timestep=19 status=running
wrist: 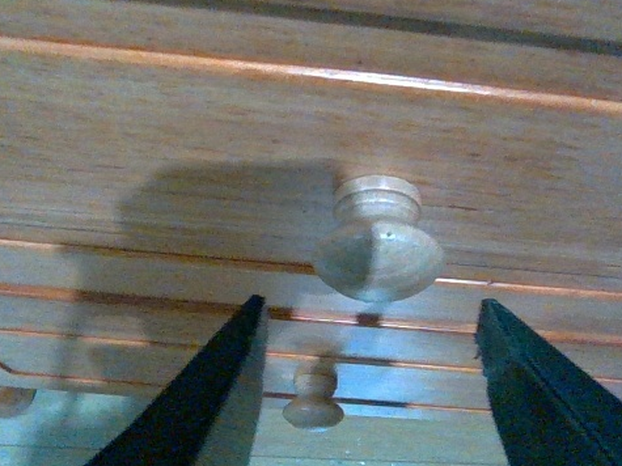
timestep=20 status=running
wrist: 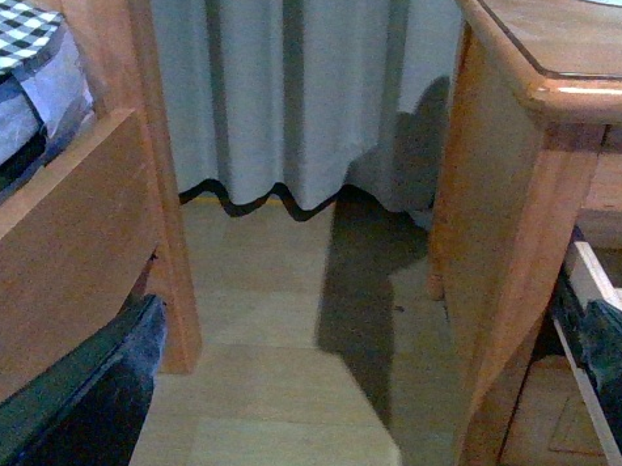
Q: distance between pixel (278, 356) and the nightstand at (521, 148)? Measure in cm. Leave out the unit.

50.4

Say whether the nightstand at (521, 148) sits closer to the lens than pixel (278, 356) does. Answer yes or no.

Yes.

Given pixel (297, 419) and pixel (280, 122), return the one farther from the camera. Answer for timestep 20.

pixel (280, 122)

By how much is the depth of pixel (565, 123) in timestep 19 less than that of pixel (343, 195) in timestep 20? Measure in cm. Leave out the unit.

106.8

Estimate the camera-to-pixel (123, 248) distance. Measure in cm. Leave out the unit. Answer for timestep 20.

49.0

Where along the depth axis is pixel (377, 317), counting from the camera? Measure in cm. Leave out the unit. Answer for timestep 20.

82.7

